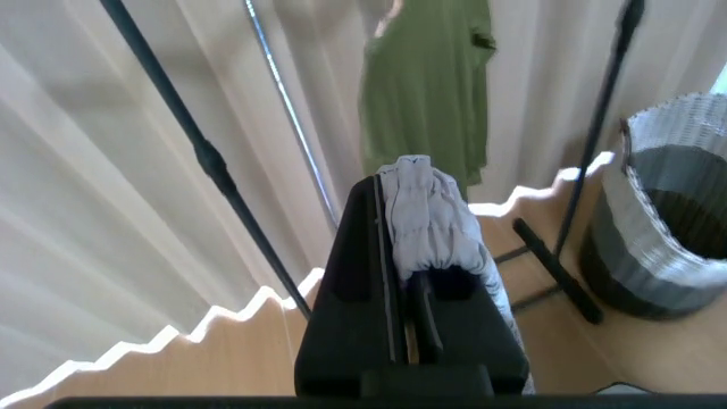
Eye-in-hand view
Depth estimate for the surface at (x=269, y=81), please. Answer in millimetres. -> Estimated at 764 mm.
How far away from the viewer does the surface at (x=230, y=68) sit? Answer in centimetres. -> The surface at (x=230, y=68) sits about 76.1 cm away.
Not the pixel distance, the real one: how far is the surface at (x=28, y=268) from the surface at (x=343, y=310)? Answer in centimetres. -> It's about 119.4 cm.
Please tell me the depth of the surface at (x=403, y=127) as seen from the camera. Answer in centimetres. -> Estimated at 48.0 cm.
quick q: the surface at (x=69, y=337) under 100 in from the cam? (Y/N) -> Y
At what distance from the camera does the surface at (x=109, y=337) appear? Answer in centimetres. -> 123.1 cm or so.
